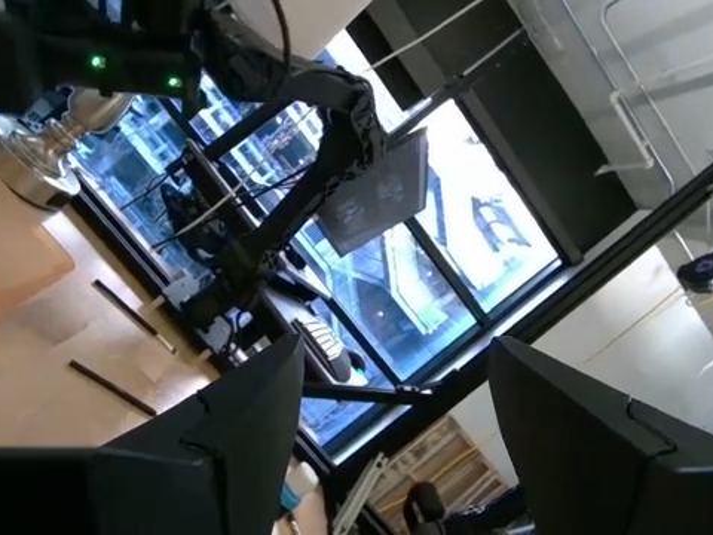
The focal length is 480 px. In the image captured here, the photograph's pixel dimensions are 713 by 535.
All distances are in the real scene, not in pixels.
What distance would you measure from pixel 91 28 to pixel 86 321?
29.6 cm

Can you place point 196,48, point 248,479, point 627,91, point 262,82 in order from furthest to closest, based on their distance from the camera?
1. point 627,91
2. point 262,82
3. point 196,48
4. point 248,479

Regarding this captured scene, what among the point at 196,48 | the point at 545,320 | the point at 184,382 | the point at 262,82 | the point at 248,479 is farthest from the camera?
the point at 545,320

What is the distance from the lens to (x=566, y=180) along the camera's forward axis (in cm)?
358.6

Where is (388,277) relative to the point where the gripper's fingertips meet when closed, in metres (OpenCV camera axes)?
(0.227, 0.052, 3.475)

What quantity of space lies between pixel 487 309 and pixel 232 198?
9.180 feet

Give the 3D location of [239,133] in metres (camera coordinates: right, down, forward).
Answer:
(-0.322, -0.371, 1.325)

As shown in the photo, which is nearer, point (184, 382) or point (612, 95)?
point (184, 382)

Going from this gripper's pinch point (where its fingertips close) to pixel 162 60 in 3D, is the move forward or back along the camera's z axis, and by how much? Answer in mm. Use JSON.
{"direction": "forward", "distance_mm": 287}

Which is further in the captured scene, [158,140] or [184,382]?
[158,140]

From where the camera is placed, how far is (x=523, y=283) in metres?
3.65

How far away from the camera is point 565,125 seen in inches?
140.57

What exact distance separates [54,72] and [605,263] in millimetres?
793

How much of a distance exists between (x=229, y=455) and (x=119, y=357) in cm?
52.7

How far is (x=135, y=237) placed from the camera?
78.6 cm

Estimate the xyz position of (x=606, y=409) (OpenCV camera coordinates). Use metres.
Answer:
(0.037, 0.021, 0.071)

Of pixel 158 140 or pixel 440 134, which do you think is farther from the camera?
pixel 440 134

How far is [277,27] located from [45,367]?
440 millimetres

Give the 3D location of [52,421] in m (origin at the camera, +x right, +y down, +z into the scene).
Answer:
(-0.238, 0.121, 0.369)

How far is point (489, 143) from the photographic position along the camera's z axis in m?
3.58

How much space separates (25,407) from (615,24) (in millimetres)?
3503

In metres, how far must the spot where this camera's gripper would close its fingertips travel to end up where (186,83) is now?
0.39

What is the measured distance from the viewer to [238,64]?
42.1cm

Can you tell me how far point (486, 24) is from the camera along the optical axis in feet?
11.46

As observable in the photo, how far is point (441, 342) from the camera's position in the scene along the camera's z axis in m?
3.62

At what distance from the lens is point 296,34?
596mm

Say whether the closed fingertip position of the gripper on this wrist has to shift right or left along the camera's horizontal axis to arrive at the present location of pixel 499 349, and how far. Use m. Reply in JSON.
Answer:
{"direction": "right", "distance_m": 0.021}
